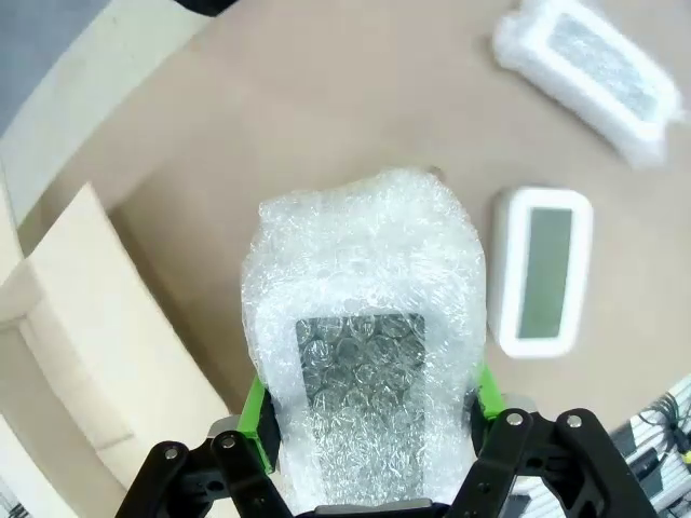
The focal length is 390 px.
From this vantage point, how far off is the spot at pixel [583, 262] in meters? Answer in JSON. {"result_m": 0.271}
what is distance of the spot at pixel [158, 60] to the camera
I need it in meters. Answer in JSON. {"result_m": 1.199}
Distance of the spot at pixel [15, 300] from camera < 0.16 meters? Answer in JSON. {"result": false}
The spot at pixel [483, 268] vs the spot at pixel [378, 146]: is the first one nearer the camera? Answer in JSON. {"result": true}
